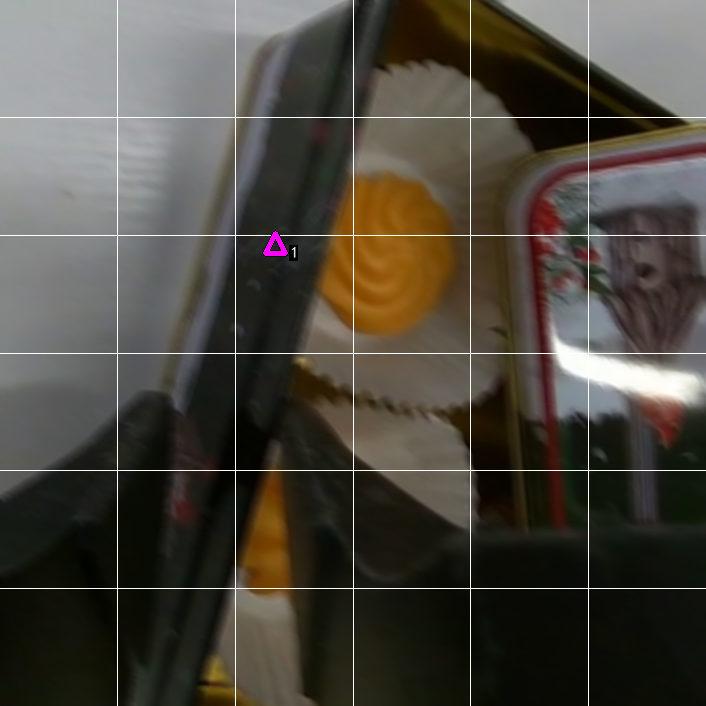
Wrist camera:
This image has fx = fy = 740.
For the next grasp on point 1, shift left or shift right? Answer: Point 1? right.
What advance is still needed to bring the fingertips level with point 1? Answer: Point 1 is 0.5 in ahead.
